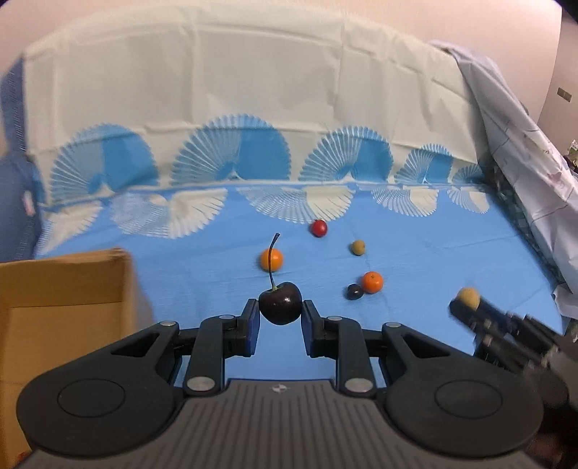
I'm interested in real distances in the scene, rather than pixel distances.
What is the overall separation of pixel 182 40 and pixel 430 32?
75.6 cm

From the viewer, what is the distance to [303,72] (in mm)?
488

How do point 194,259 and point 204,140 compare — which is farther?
point 204,140

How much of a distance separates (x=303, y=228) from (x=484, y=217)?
619 mm

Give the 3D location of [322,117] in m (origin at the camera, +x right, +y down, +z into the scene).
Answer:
(0.092, -0.279, 0.558)

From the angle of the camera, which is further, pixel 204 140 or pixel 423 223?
pixel 423 223

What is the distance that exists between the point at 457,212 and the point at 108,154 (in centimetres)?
89.7

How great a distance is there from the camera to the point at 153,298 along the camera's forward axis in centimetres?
37.7

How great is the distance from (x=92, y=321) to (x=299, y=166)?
522 mm

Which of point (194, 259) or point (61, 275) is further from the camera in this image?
point (194, 259)

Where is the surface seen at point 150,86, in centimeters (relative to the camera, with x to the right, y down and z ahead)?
(-25.1, -29.7, 40.8)

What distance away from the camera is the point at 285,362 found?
0.336m

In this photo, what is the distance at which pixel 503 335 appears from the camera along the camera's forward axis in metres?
0.139

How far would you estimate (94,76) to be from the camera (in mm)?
351

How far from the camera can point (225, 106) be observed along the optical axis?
482 mm

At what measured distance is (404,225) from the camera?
1.901ft

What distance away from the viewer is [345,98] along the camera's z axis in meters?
0.545

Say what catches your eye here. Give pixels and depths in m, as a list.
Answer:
- orange fruit (275, 260): 0.430 m
- dark cherry (280, 303): 0.140 m
- cardboard box (69, 281): 0.270 m
- dark berry (355, 291): 0.420 m
- blue cloth (415, 253): 0.520 m
- small mandarin (372, 281): 0.427 m
